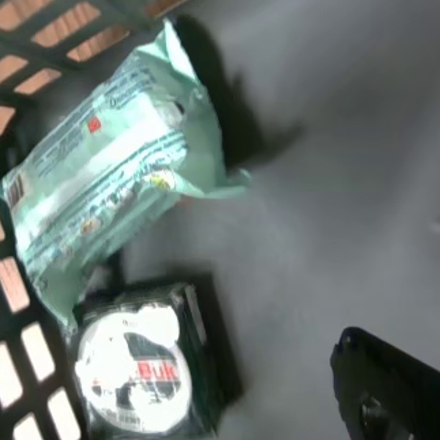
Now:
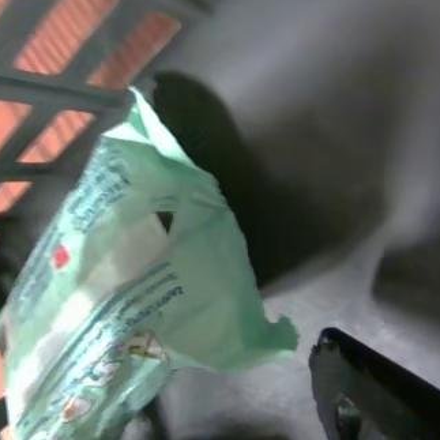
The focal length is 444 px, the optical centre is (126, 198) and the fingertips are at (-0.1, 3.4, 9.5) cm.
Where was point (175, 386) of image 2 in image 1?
[137, 242]
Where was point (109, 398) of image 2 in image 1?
[114, 222]
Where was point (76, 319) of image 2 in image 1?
[104, 165]
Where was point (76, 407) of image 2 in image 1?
[92, 225]
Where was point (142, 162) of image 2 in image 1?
[161, 71]
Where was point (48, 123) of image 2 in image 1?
[102, 29]
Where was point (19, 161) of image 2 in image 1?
[66, 54]
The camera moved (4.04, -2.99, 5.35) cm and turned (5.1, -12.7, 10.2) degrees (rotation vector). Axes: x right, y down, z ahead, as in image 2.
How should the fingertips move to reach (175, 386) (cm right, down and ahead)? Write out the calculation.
Match in image 1: (137, 242)
Lens distortion: small
Without the rotation = (137, 242) rotated by (-5.1, 12.7, -10.2) degrees = (250, 273)
Disparity in y = 273 − 386 = -113 px
Pixels from centre = 273 − 198 = 75 px
Depth = (focal length × move down − pixels from centre × move ahead) ÷ disparity = (444 × (-2.99) − 75 × 5.35) ÷ (-113) = (-1327.56 − 401.25) ÷ (-113) = -1728.81 ÷ (-113) = 15.3 cm
Right of the camera = (x − centre x) × depth ÷ focal length = (175 − 126) × 15.3 ÷ 444 = 1.7 cm
Down from the camera = (y − centre y) × depth ÷ focal length = (386 − 198) × 15.3 ÷ 444 = 6.5 cm
Offset = (right, down, depth) − fingertips = (1.7, 6.5, 15.3) − (-0.1, 3.4, 9.5) = (1.8, 3.1, 5.8) cm
Would the fingertips close on that exact spot? no
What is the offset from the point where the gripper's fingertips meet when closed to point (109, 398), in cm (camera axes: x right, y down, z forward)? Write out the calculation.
Match in image 1: (114, 222)
Lens distortion: small
Without the rotation = (114, 222) rotated by (-5.1, 12.7, -10.2) degrees = (222, 256)
Disparity in y = 256 − 398 = -142 px
Pixels from centre = 256 − 198 = 58 px
Depth = (focal length × move down − pixels from centre × move ahead) ÷ disparity = (444 × (-2.99) − 58 × 5.35) ÷ (-142) = (-1327.56 − 310.3) ÷ (-142) = -1637.86 ÷ (-142) = 11.5 cm
Right of the camera = (x − centre x) × depth ÷ focal length = (109 − 126) × 11.5 ÷ 444 = -0.4 cm
Down from the camera = (y − centre y) × depth ÷ focal length = (398 − 198) × 11.5 ÷ 444 = 5.2 cm
Offset = (right, down, depth) − fingertips = (-0.4, 5.2, 11.5) − (-0.1, 3.4, 9.5) = (-0.3, 1.8, 2.0) cm
Would the fingertips close on that exact spot? no
